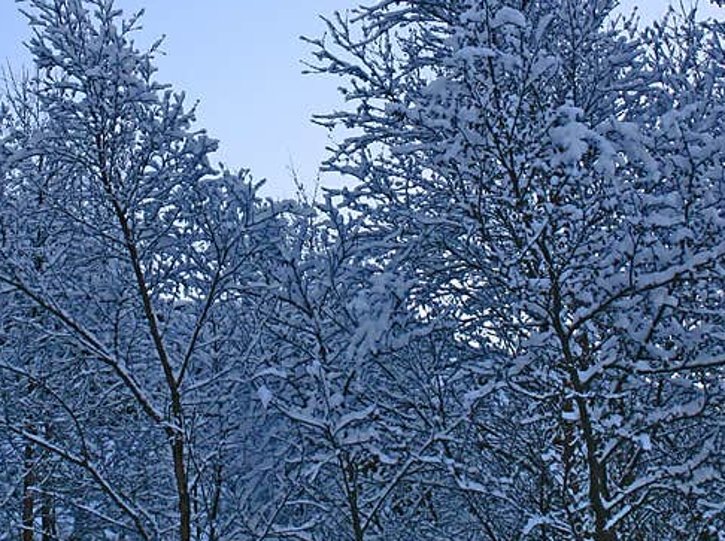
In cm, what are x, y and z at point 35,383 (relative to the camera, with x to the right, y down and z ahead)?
(-234, 81, 560)

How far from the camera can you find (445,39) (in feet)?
17.3

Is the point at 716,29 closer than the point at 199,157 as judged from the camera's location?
No

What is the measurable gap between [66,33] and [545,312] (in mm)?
3578

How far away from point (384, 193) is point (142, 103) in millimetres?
1768

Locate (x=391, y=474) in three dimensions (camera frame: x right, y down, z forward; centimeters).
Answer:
(17, 127, 523)

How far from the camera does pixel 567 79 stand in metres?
5.66

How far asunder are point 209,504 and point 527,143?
3.44 m

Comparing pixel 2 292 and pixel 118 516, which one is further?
pixel 118 516

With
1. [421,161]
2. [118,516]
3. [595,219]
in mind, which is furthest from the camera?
[118,516]

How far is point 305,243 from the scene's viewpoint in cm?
597

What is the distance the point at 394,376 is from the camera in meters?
5.26

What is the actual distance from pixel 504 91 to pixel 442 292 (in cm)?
125

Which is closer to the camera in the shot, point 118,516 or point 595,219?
point 595,219

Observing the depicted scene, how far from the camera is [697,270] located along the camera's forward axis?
4.18m

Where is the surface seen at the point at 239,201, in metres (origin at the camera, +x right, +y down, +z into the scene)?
(-0.87, -0.48, 5.57)

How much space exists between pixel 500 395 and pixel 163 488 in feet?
12.1

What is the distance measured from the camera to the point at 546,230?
4.43m

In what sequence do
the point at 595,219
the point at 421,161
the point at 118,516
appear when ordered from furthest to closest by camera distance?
the point at 118,516
the point at 421,161
the point at 595,219

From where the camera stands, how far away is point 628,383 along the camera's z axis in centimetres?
472

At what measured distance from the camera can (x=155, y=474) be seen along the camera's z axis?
7.09 m

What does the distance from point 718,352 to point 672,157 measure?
1060 mm

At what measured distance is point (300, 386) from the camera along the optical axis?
5.26 meters
